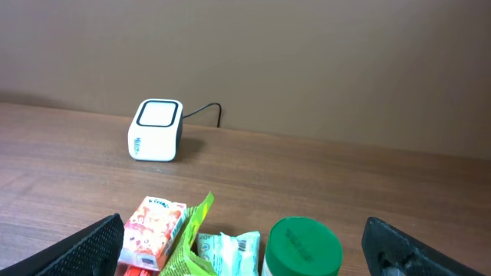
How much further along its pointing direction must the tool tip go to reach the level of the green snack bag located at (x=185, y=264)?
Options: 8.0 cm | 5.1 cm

8.0 cm

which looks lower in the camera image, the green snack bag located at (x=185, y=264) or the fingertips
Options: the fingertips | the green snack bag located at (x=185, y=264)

the green snack bag located at (x=185, y=264)

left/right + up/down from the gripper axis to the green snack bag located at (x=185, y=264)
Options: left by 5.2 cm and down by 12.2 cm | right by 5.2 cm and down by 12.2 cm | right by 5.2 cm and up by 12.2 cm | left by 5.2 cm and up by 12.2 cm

left by 5.2 cm and down by 12.2 cm

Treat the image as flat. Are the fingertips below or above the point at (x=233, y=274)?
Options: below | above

above

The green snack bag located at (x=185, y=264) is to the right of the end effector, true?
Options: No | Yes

No

